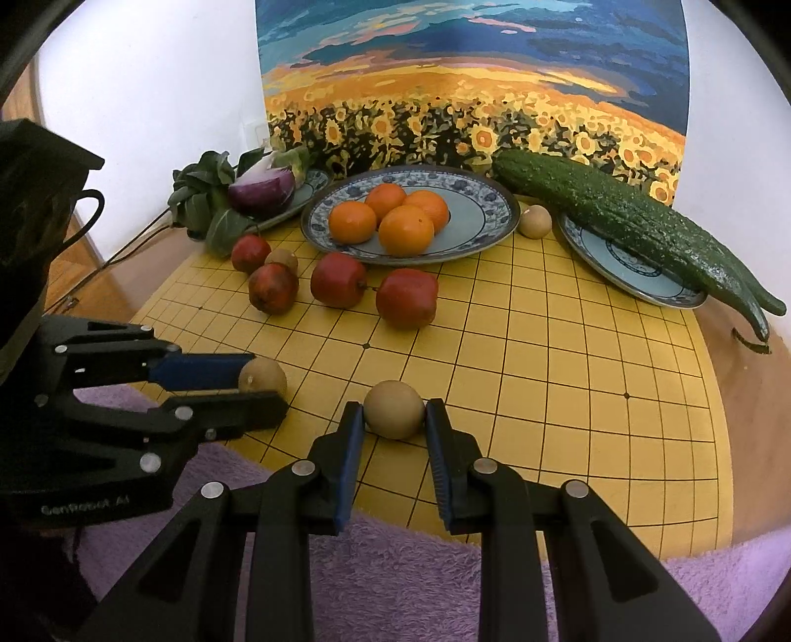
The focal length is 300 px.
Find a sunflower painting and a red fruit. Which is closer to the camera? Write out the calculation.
Sunflower painting: at (372, 83), depth: about 24.2 cm
Red fruit: at (408, 293), depth: about 14.4 cm
Compare the depths: 14.4 < 24.2
Closer to the camera: red fruit
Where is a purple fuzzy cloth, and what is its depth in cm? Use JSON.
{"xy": [388, 582], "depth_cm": 8.0}
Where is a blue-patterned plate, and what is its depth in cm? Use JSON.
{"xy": [484, 213], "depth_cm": 22.9}
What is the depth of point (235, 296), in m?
0.20
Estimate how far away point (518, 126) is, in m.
0.23
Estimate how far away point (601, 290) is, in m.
0.17
